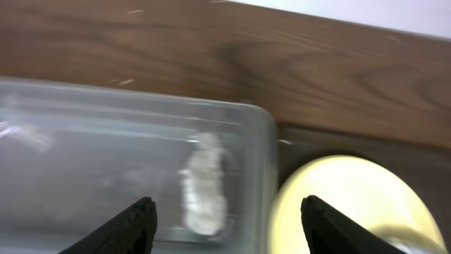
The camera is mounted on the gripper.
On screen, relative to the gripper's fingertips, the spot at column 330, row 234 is lower.
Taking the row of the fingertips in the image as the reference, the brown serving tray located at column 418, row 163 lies above it.
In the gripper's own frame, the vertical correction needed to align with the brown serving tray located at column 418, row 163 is 4 in down.
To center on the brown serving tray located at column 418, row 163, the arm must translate right.
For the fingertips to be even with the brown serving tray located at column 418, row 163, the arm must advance 7 in.
